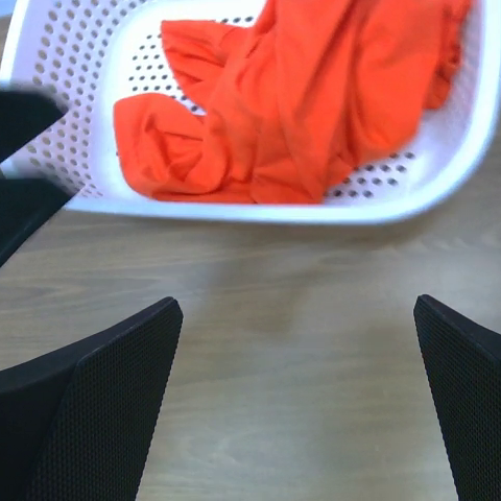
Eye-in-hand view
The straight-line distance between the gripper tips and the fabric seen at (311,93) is 0.17 meters.
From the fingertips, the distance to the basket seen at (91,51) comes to 0.36 meters.
